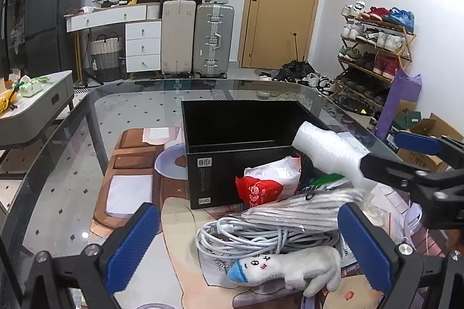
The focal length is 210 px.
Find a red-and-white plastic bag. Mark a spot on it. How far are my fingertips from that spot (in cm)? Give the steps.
Where the fingertips would meet: at (249, 197), depth ≈ 13.1 cm
Red-and-white plastic bag: at (268, 185), depth ≈ 18.4 cm
Forward = object depth − fingertip depth = 18.4 − 13.1 = 5.3 cm
Right of the fingertips ≈ 1.6 cm
Down from the fingertips ≈ 0.3 cm
Straight-line distance = √(forward² + right² + down²) = √(5.3² + 1.6² + 0.3²) = 5.5 cm
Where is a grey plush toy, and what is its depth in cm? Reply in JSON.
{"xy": [285, 268], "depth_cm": 14.4}
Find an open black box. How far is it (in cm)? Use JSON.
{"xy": [236, 133], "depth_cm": 32.0}
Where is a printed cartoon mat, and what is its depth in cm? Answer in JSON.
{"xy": [181, 258], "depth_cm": 16.5}
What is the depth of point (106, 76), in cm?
169.6
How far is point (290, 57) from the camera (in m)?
2.579
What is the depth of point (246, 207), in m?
0.231
